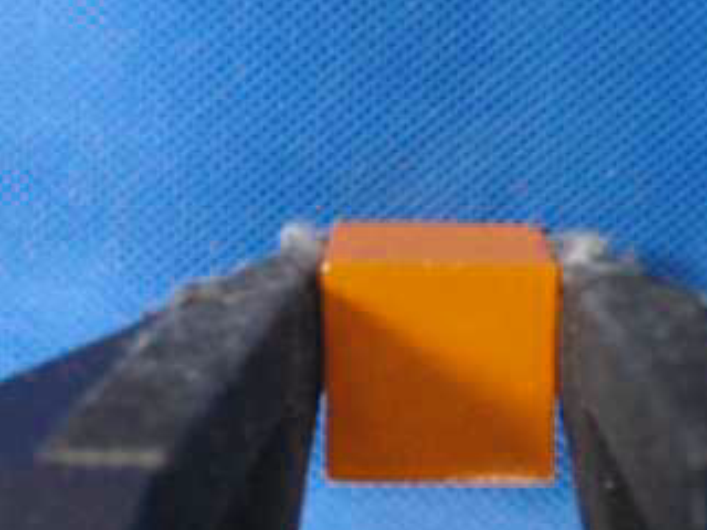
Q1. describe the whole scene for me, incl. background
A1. An orange block sits between two dark gripper fingers, one on each side. Behind it is a blue surface with a fine dotted texture. A diagonal shadow falls across the front of the block.

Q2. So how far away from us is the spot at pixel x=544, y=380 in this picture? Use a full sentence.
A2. Along the camera's viewing axis, the spot at pixel x=544, y=380 is 6 inches out.

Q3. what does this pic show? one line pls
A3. A close-up of an orange block between two dark gripper jaws, over a blue textured surface.

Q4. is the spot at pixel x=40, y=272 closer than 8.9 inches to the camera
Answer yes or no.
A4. Yes.

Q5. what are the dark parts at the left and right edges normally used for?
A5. They're normally used to grip and hold objects.

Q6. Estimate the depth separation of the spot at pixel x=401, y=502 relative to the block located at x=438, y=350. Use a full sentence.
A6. The additional distance from the camera to the spot at pixel x=401, y=502, beyond the block located at x=438, y=350, is 1 inch.

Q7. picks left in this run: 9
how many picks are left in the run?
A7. 9 picks

